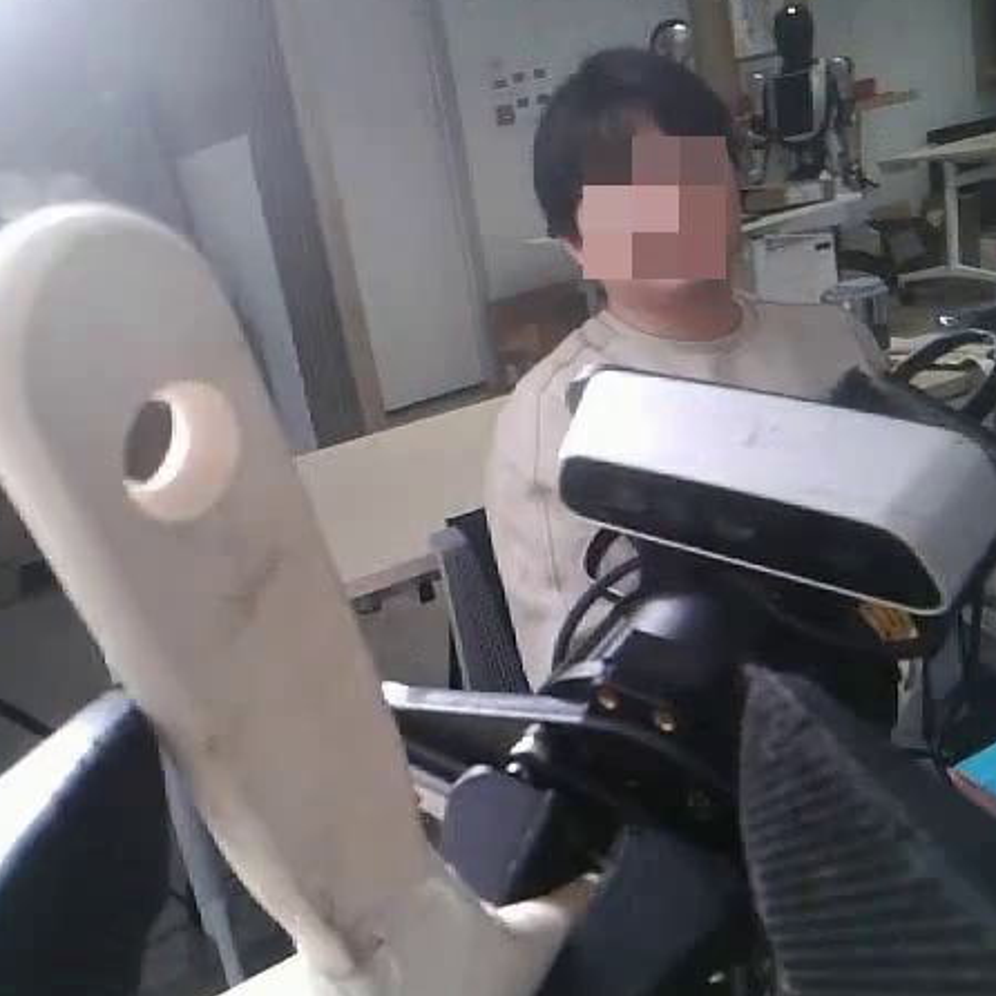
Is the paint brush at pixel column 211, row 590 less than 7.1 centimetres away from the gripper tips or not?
yes

